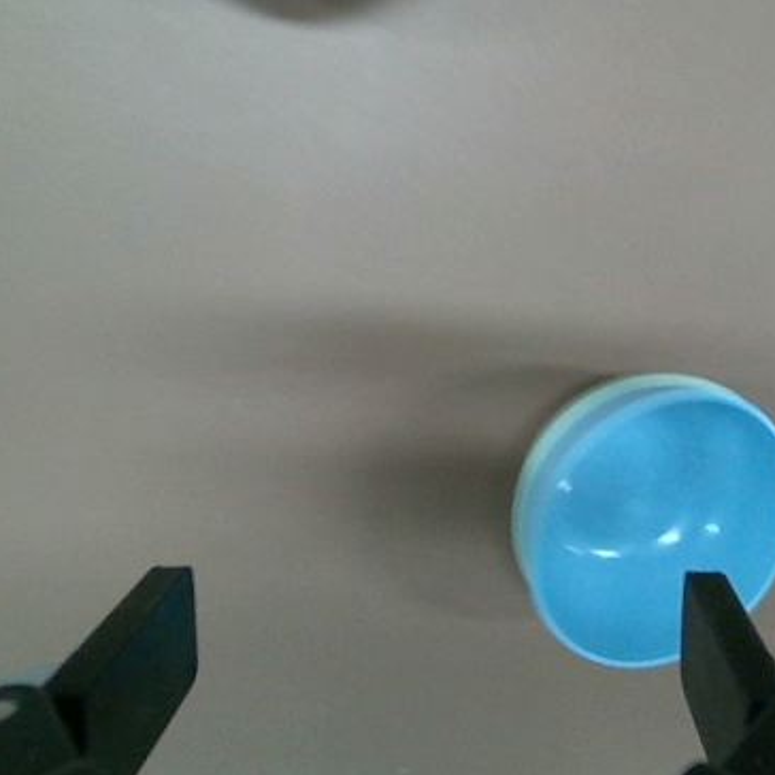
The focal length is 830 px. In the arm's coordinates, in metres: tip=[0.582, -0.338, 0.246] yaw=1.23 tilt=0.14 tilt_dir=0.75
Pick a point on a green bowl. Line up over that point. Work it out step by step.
Green bowl: at (539, 452)
Spot straight below the gripper: (409, 327)
Error right in the picture: about 0.057 m
Error up in the picture: about -0.054 m
Picture right, in the arm's axes = (cos(yaw), sin(yaw)) = (cos(1.23), sin(1.23)) = (0.334, 0.942)
Picture up, in the arm's axes = (-sin(yaw), cos(yaw)) = (-0.942, 0.334)
Move = error right * picture right + error up * picture up = 0.057 * (0.334, 0.942) + (-0.054) * (-0.942, 0.334) = (0.070, 0.036) m
Goal = tip + move = (0.582, -0.338) + (0.070, 0.036) = (0.652, -0.302) m
Distance to move = sqrt(0.070^2 + 0.036^2) = 0.079 m
Lined up before the move (within 0.02 m)? 0.079 >= 0.02, so no
